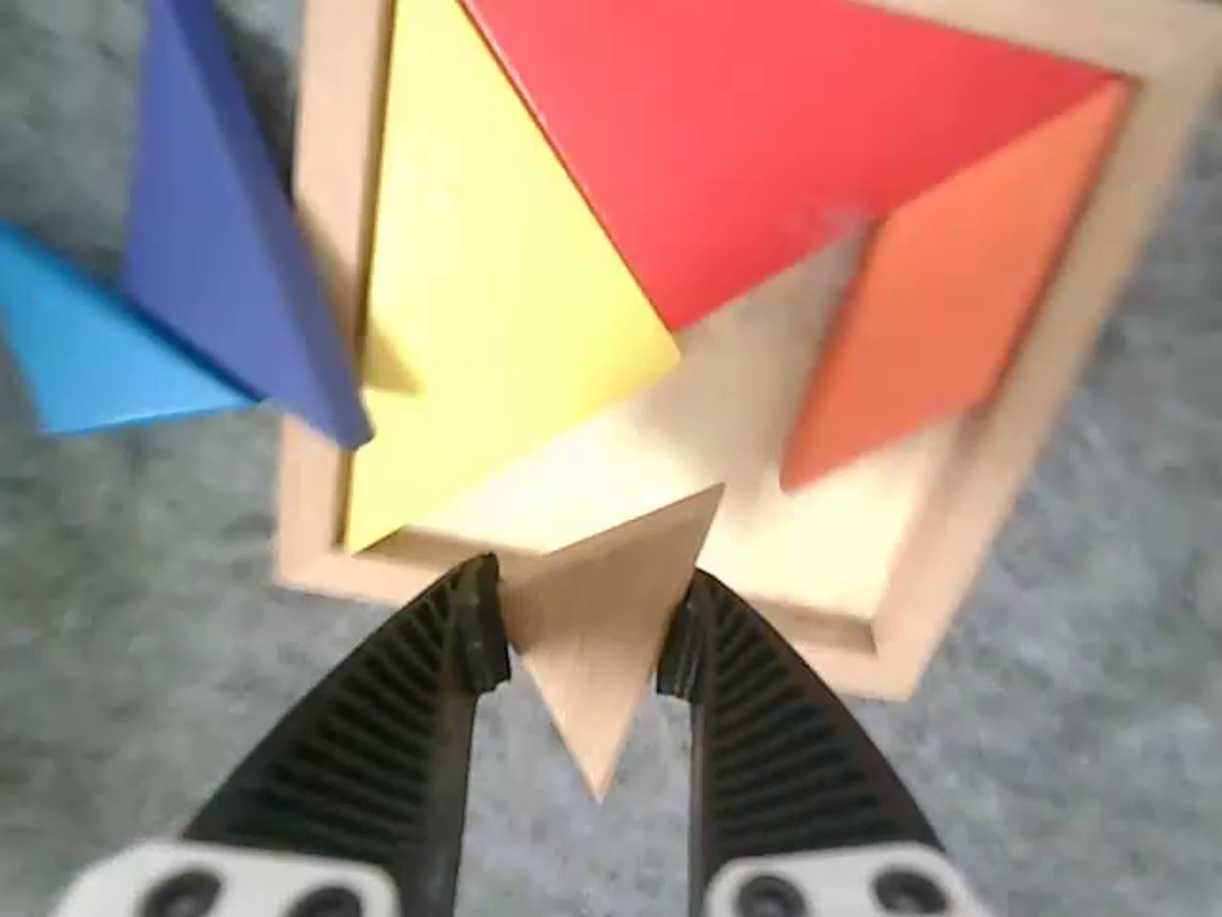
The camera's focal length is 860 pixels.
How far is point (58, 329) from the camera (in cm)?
14.1
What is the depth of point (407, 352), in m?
0.14
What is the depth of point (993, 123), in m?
0.12
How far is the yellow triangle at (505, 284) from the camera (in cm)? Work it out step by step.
Real size ≈ 4.3 cm
Endpoints: (372, 272), (645, 298)
Apparent size = sqrt((645 - 372)^2 + (298 - 272)^2) = 274 px
Depth = focal length * real size / apparent size = 860 * 4.3 / 274 = 13.5 cm
